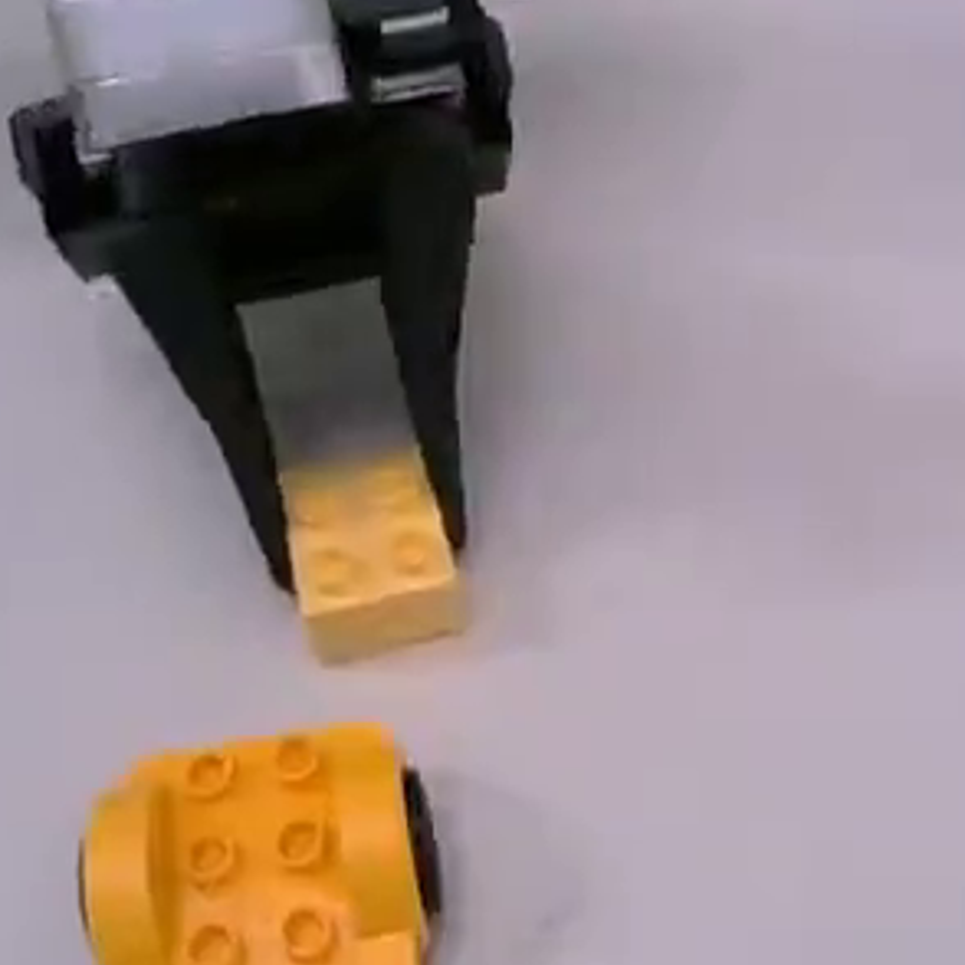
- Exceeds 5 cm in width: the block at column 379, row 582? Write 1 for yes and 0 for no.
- 0
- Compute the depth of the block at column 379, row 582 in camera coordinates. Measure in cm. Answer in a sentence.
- The distance from the camera to the block at column 379, row 582 comes out to 25.8 cm.
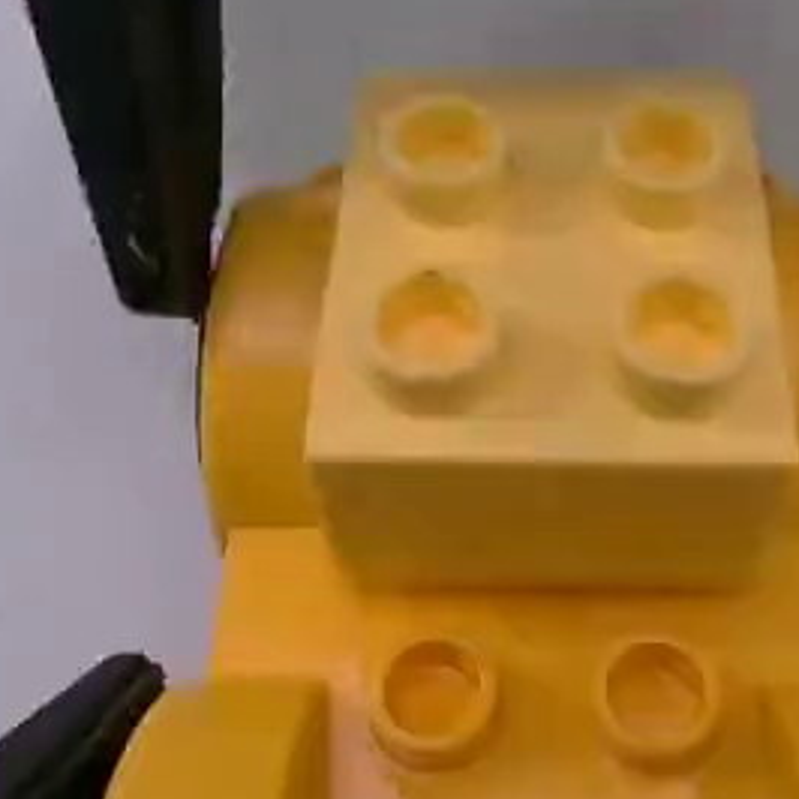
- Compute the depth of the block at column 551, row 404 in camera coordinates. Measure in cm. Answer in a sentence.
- The distance from the camera to the block at column 551, row 404 comes out to 8.0 cm.
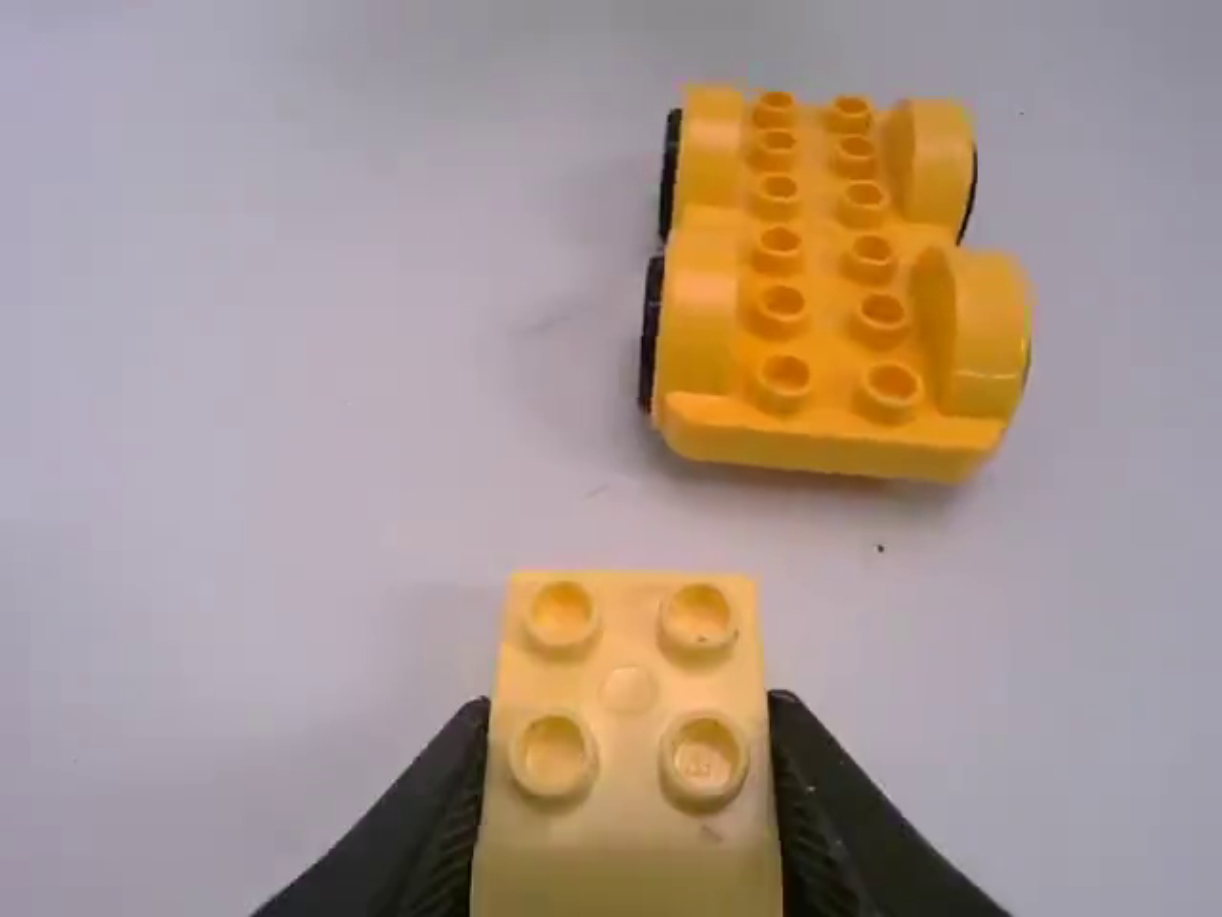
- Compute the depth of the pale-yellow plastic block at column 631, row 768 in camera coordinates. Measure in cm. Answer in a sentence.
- The distance from the camera to the pale-yellow plastic block at column 631, row 768 comes out to 8.2 cm.
